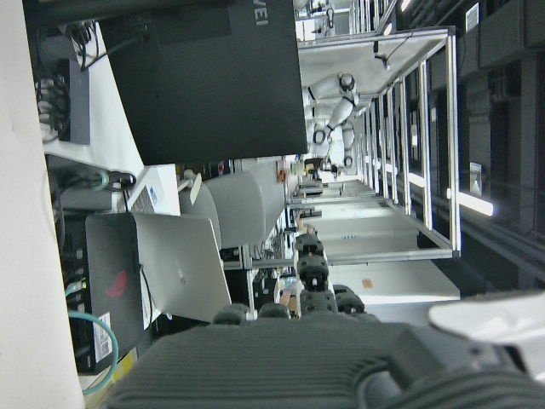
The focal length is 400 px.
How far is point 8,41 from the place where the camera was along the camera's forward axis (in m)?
0.477

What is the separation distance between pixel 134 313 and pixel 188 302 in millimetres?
161

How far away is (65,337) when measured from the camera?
0.532m

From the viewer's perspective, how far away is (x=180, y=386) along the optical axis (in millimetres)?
84

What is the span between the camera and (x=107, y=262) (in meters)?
0.696

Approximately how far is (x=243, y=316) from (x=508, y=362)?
85 mm

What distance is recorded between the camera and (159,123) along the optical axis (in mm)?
709

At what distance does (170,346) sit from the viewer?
0.096m

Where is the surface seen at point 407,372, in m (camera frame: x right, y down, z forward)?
(0.025, 0.030, 0.073)

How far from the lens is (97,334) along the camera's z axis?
64.3 centimetres

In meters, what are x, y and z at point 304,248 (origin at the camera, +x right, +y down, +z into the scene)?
(0.019, 0.025, 0.238)

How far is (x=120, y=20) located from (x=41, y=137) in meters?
0.249

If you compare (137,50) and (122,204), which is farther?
(122,204)

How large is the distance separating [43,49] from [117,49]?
110mm

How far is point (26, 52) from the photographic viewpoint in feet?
1.646

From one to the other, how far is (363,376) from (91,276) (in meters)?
0.665

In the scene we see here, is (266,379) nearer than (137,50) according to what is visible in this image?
Yes

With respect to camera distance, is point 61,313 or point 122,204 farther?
point 122,204

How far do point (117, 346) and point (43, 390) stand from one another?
7.13 inches

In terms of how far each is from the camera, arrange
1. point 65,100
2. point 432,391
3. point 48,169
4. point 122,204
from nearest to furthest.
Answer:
1. point 432,391
2. point 48,169
3. point 65,100
4. point 122,204

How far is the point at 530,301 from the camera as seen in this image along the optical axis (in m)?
0.092

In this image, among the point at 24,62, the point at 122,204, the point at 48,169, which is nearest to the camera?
the point at 24,62

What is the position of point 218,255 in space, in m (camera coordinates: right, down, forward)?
(-0.112, 0.097, 0.804)
